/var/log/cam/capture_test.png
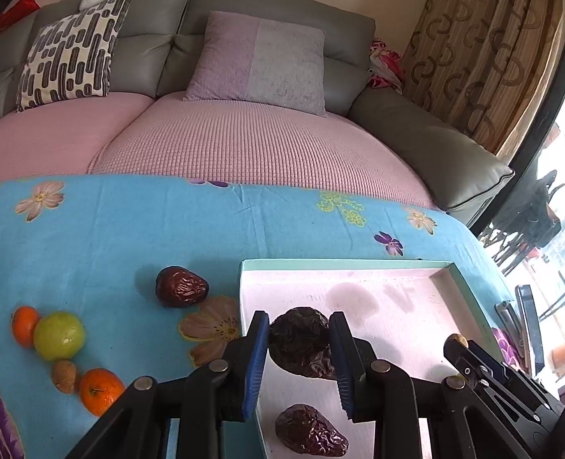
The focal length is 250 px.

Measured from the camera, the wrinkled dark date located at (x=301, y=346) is 108 millimeters away.
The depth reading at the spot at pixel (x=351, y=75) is 836 millimeters.
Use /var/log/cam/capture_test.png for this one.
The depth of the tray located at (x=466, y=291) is 266 millimeters.
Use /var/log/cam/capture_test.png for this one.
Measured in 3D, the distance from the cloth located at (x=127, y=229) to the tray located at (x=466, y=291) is 422 millimeters.
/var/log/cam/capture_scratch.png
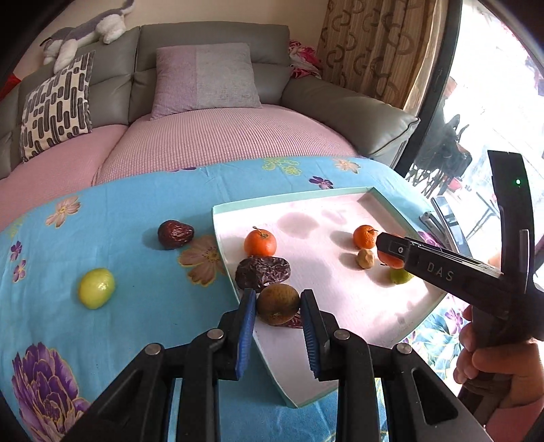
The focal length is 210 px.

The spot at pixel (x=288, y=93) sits 807 millimeters from the camera.
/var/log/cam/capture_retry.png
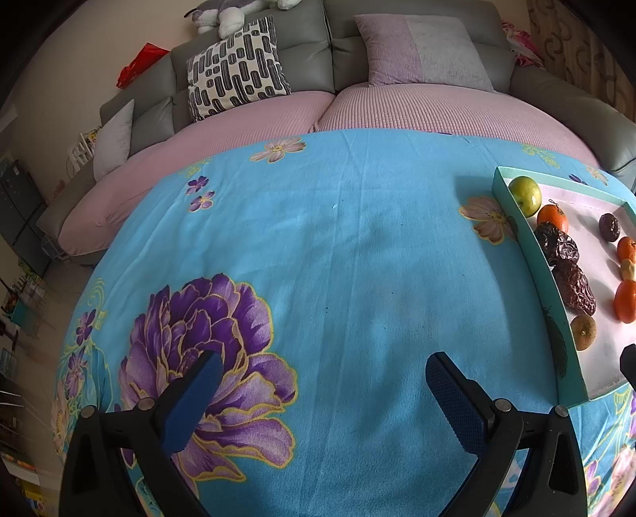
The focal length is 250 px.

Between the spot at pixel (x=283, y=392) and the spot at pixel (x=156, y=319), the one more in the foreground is the spot at pixel (x=283, y=392).
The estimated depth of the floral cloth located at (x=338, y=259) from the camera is 191 millimeters.
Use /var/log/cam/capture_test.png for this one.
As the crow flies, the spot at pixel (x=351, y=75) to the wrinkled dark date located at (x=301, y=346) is 1022 millimeters.
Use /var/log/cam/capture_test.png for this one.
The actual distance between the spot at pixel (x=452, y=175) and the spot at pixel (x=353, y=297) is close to 498 millimeters.
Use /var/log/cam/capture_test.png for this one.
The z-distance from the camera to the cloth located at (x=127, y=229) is 233 millimeters.
